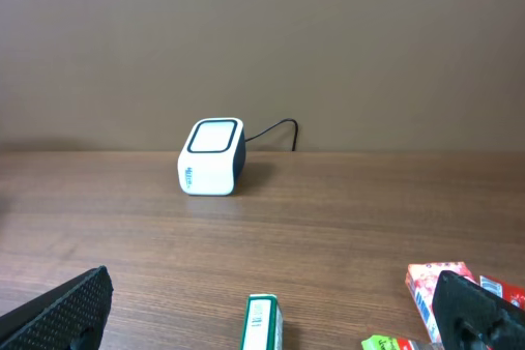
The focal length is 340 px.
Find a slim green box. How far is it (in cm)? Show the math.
Location: (262, 323)
Opposite edges: (244, 322), (282, 322)
Size in the image = 282 - 244 = 38 px
Real size: about 3.0 cm
Distance from the camera = focal length * real size / size in the image = 340 * 3.0 / 38 = 26.8 cm
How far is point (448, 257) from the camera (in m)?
0.356
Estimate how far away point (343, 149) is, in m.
0.632
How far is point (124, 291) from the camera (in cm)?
35.6
